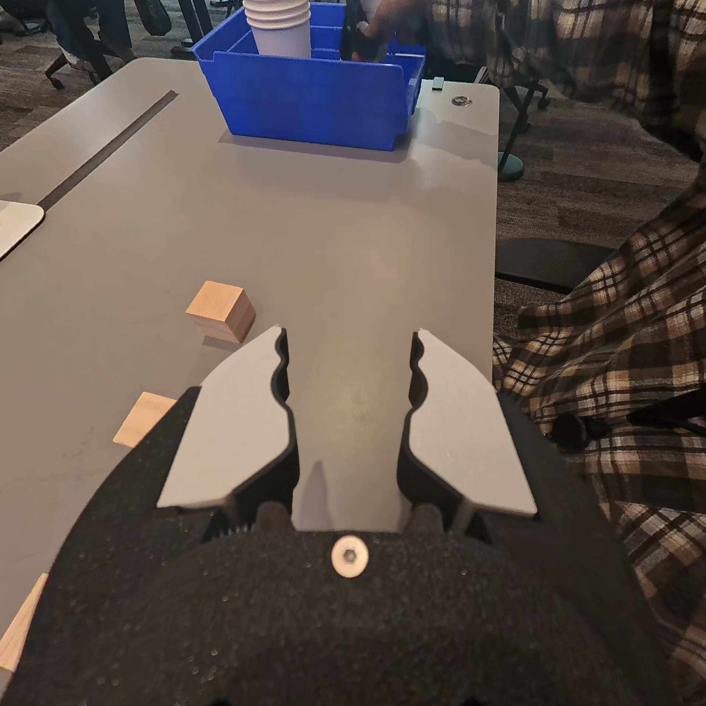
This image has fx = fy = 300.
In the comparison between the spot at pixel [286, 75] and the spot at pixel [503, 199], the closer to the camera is the spot at pixel [286, 75].
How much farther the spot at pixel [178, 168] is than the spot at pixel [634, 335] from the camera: 18.7 cm.
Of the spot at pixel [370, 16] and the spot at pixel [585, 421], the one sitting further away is the spot at pixel [370, 16].
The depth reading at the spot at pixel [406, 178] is 41.4 cm.
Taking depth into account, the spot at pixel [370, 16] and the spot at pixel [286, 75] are 14.8 cm apart.
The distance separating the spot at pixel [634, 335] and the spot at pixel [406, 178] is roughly 32.6 cm.
